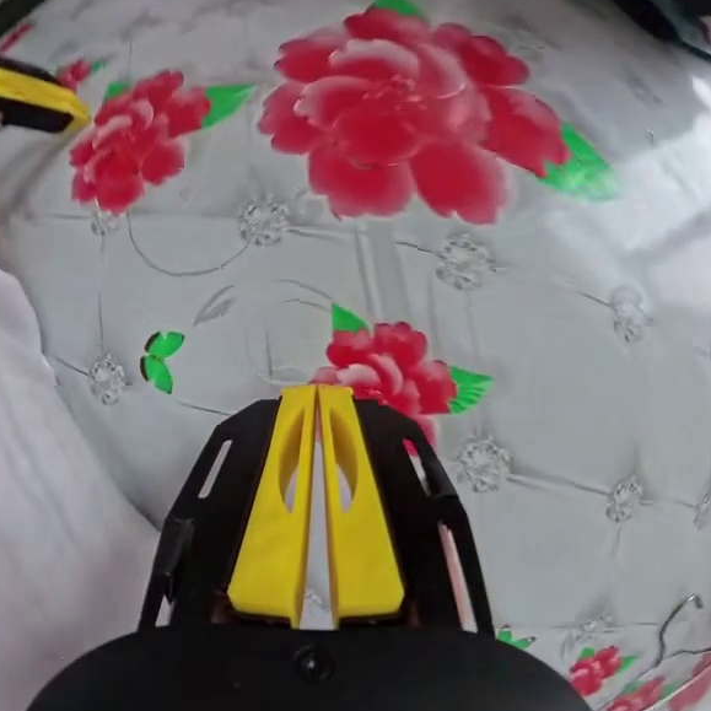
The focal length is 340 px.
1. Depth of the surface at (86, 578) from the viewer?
4.8 inches.
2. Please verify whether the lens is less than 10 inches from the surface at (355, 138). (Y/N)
Y
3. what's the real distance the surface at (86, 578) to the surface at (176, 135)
I get 9.5 inches.
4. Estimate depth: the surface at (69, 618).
Roughly 4.6 inches.
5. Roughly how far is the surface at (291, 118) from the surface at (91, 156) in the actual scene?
approx 4.6 inches
